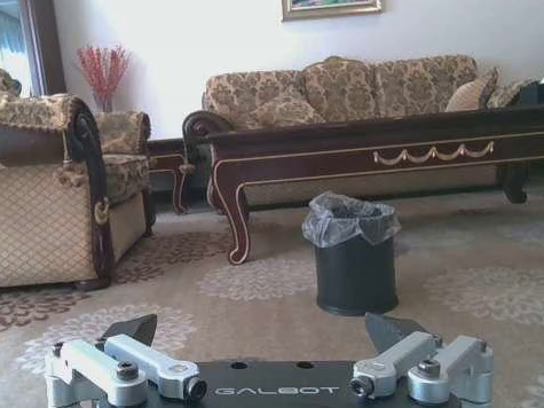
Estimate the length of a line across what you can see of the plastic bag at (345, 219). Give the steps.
True size ~ 23.8 cm
Edge pixels: (306, 219), (396, 219)
Size in pixels = 396 - 306 = 90 px
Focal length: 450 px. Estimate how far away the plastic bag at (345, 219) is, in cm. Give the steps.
Depth = focal length * true size / size in pixels = 450 * 23.8 / 90 = 119.0 cm
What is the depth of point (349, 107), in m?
3.392
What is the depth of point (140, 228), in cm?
221.7
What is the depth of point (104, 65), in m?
3.575
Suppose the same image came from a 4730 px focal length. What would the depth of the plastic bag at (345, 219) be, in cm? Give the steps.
Depth = focal length * true size / size in pixels = 4730 * 23.8 / 90 = 1250.8 cm
